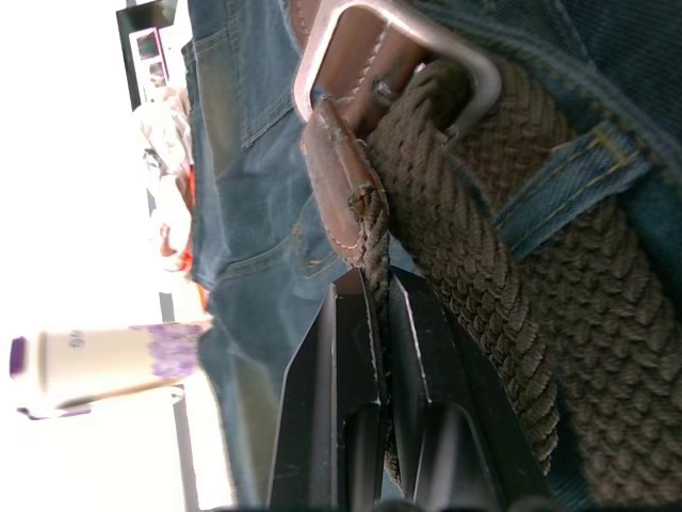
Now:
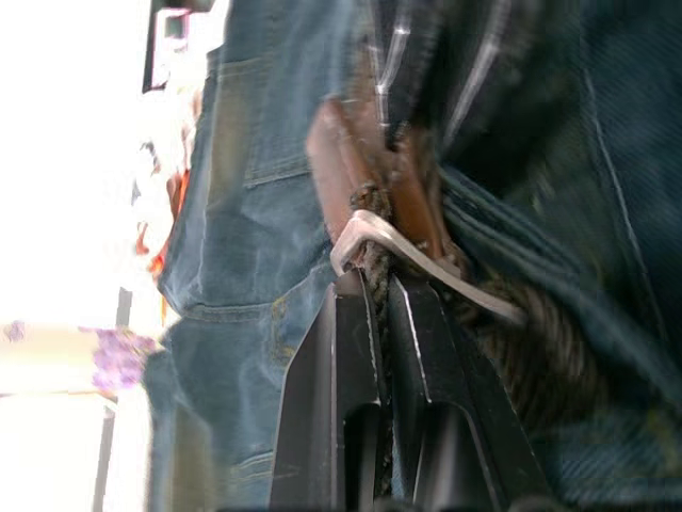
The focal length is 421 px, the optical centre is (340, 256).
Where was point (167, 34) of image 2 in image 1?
[143, 56]
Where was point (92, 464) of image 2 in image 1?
[176, 461]
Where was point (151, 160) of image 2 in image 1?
[157, 164]
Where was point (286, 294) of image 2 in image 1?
[301, 215]
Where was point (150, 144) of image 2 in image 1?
[152, 150]
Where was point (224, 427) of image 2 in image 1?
[278, 362]
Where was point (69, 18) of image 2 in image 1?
[51, 66]
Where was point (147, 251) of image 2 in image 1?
[175, 251]
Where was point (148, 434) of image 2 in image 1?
[216, 409]
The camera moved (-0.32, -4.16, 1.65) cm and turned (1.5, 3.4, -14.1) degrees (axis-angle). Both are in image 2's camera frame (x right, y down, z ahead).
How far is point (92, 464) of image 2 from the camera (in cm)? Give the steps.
In image 1: (176, 461)
Lens distortion: small
Without the rotation = (176, 461) rotated by (-1.5, -3.4, 14.1) degrees = (96, 429)
Disparity in y = 429 - 464 = -35 px
Pixels from centre = 429 - 256 = 173 px
Depth = (focal length * move down - pixels from centre * move ahead) / disparity = (421 * (-4.16) - 173 * 1.65) / (-35) = (-1751.36 - 285.45) / (-35) = -2036.81 / (-35) = 58.2 cm
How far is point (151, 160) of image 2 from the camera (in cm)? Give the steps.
In image 1: (157, 164)
Lens distortion: small
Without the rotation = (157, 164) rotated by (-1.5, -3.4, 14.1) degrees = (156, 128)
Disparity in y = 128 - 160 = -32 px
Pixels from centre = 128 - 256 = -128 px
Depth = (focal length * move down - pixels from centre * move ahead) / disparity = (421 * (-4.16) - (-128) * 1.65) / (-32) = (-1751.36 - (-211.2)) / (-32) = -1540.16 / (-32) = 48.1 cm
